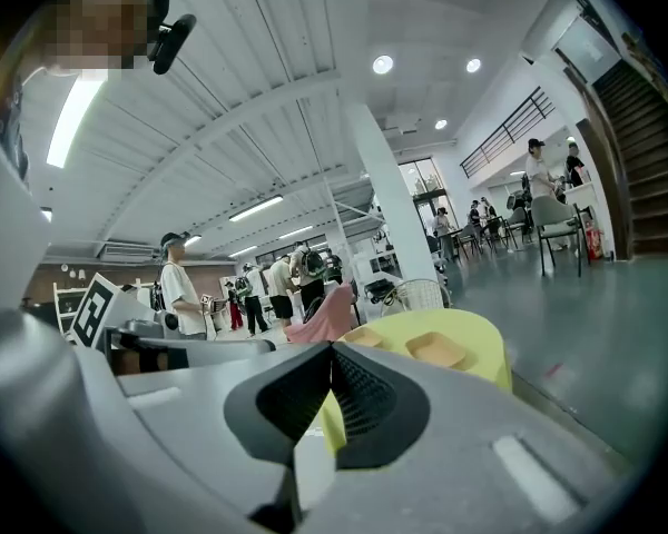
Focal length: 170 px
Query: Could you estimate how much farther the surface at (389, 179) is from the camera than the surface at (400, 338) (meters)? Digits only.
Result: 0.83
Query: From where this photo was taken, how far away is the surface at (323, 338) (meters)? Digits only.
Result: 1.44
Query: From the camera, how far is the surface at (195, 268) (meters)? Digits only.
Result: 4.70
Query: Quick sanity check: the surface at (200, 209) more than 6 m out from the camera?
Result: No
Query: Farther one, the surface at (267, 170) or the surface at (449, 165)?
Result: surface at (449, 165)
